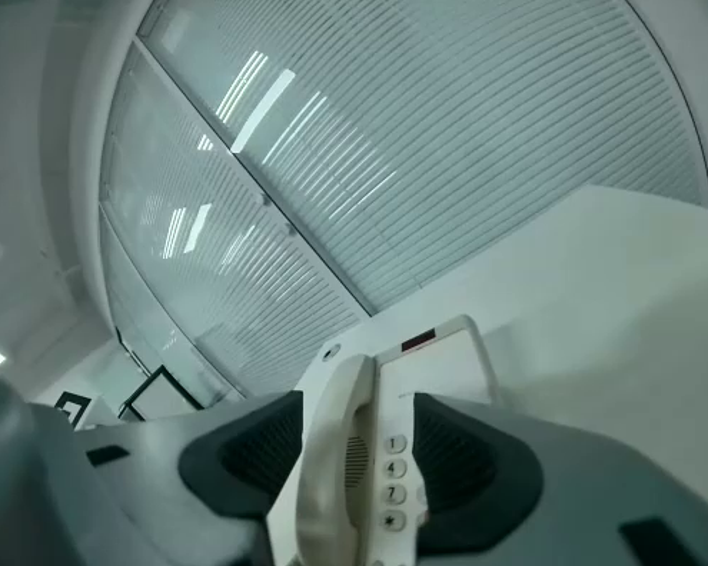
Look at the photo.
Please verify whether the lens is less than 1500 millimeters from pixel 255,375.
Yes.

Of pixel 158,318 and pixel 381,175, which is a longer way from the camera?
pixel 158,318

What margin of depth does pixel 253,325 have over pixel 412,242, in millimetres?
319

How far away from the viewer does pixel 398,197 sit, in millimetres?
464

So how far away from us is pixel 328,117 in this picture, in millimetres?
425

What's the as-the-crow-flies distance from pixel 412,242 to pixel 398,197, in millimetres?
109

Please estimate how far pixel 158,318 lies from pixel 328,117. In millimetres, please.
1671

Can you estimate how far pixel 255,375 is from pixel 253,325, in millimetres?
380

